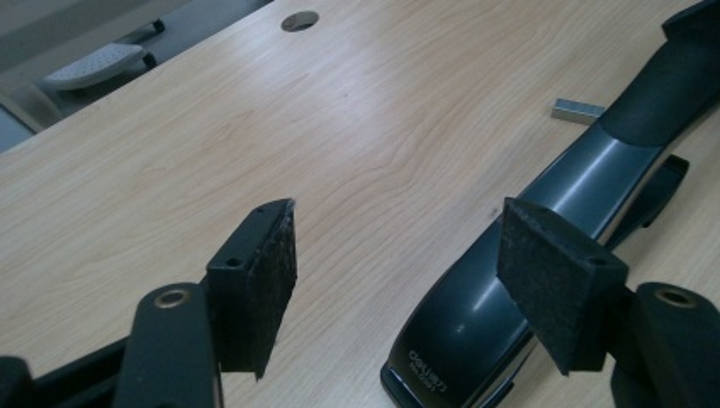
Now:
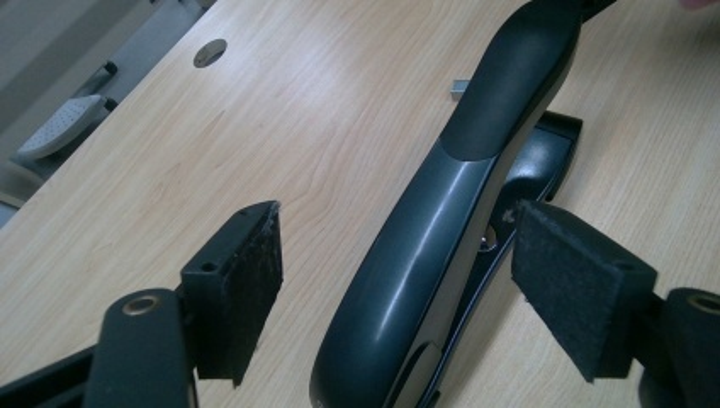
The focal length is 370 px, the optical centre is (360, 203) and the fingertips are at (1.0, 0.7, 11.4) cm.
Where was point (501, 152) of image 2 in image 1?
[666, 145]
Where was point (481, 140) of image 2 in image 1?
[648, 129]
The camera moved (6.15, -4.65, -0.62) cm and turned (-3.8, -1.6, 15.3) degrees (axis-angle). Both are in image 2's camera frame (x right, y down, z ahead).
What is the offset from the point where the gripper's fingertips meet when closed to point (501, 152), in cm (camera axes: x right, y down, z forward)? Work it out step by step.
In image 1: (666, 145)
Lens distortion: small
Without the rotation = (666, 145) rotated by (3.8, 1.6, -15.3) degrees = (659, 34)
Shift in x = 659 - 501 = 158 px
Pixels from centre = 659 - 360 = 299 px
Depth = (focal length × move right - pixels from centre × move ahead) / shift = (370 × 6.15 - 299 × (-0.62)) / 158 = (2275.5 - (-185.38)) / 158 = 2460.88 / 158 = 15.6 cm
Right of the camera = (x - centre x) × depth / focal length = (501 - 360) × 15.6 / 370 = 5.9 cm
Down from the camera = (y - centre y) × depth / focal length = (152 - 203) × 15.6 / 370 = -2.2 cm
From the fingertips = (right, down, depth) - fingertips = (5.9, -2.2, 15.6) - (1.0, 0.7, 11.4) = (4.9, -2.9, 4.2) cm
Is that point where the fingertips would close? no
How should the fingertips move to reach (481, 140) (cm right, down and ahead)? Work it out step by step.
In image 1: (648, 129)
Lens distortion: small
Without the rotation = (648, 129) rotated by (3.8, 1.6, -15.3) degrees = (637, 23)
Shift in x = 637 - 481 = 156 px
Pixels from centre = 637 - 360 = 277 px
Depth = (focal length × move right - pixels from centre × move ahead) / shift = (370 × 6.15 - 277 × (-0.62)) / 156 = (2275.5 - (-171.74)) / 156 = 2447.24 / 156 = 15.7 cm
Right of the camera = (x - centre x) × depth / focal length = (481 - 360) × 15.7 / 370 = 5.1 cm
Down from the camera = (y - centre y) × depth / focal length = (140 - 203) × 15.7 / 370 = -2.7 cm
From the fingertips = (right, down, depth) - fingertips = (5.1, -2.7, 15.7) - (1.0, 0.7, 11.4) = (4.1, -3.4, 4.3) cm
Is that point where the fingertips would close? no
